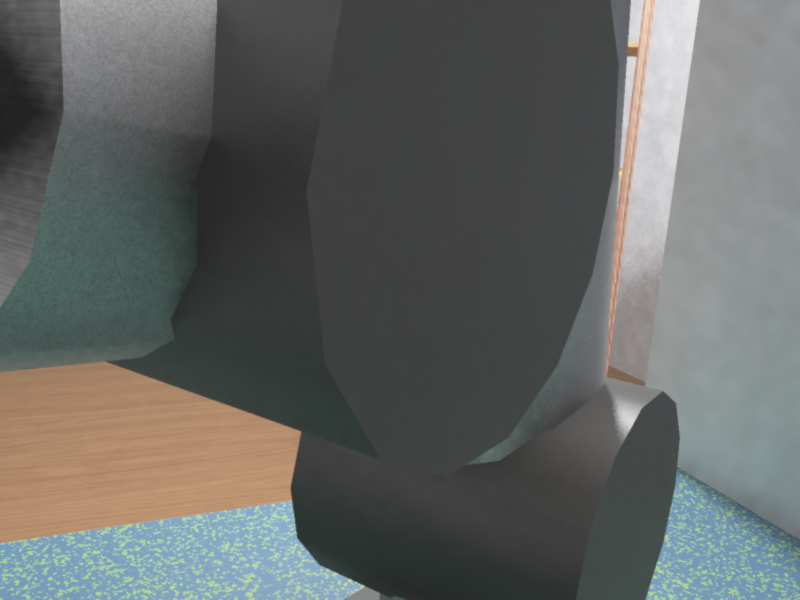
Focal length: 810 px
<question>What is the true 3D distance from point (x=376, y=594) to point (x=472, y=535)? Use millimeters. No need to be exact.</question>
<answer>125 millimeters</answer>
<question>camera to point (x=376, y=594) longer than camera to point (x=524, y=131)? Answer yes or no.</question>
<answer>Yes</answer>
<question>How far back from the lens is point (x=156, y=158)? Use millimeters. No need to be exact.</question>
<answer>99 millimeters</answer>
